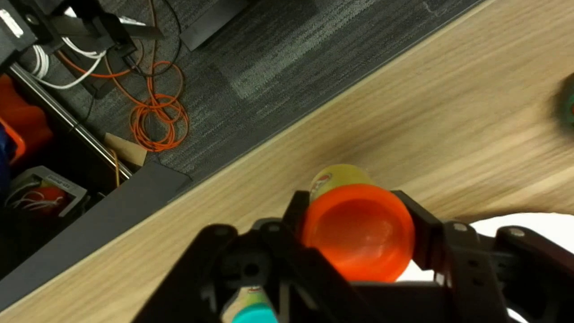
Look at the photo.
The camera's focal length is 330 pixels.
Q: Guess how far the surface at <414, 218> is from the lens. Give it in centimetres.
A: 15.1 cm.
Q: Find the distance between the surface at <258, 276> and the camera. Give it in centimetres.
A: 11.7 cm.
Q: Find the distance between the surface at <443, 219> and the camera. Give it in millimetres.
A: 234 mm.
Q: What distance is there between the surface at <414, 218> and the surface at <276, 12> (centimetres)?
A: 118.3 cm.
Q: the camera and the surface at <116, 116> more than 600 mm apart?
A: Yep.
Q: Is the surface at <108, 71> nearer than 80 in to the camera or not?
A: Yep.
